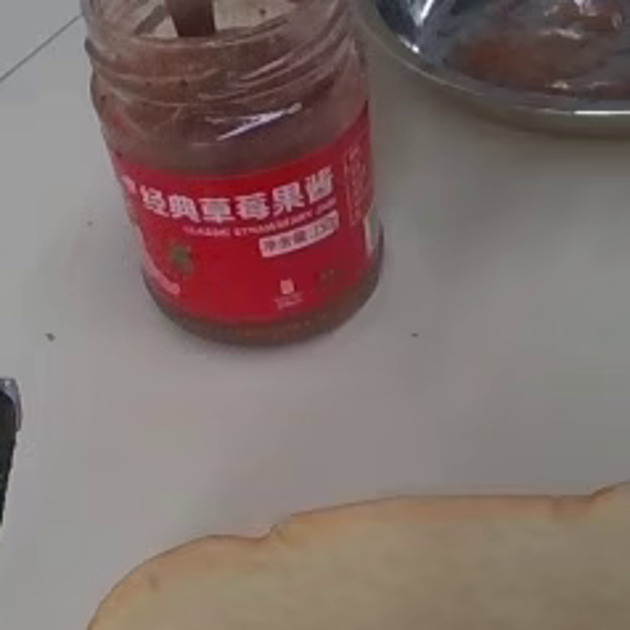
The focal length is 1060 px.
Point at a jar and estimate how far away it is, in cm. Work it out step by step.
Location: (234, 128)
Opposite edges: (110, 155), (366, 109)
Size in the image = sqrt((366 - 110)^2 + (155 - 109)^2) = 260 px
True size ≈ 5.1 cm
Depth = focal length * true size / size in the image = 1060 * 5.1 / 260 = 20.8 cm
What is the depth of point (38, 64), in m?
0.34
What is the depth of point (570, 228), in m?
0.25
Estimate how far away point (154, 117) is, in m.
0.20
